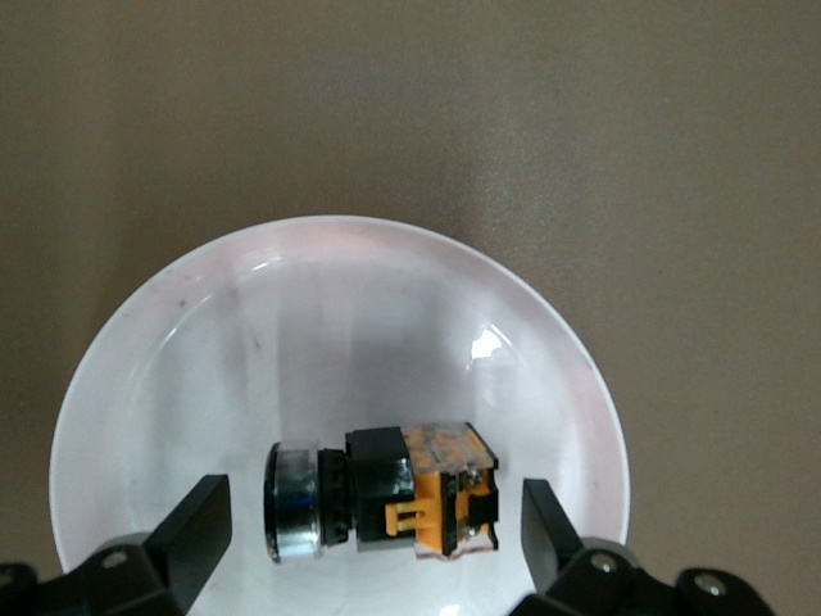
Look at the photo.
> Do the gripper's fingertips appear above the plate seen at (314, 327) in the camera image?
no
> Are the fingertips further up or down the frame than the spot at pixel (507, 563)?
up
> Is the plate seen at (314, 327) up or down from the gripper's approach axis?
up
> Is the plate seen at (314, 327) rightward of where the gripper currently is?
no
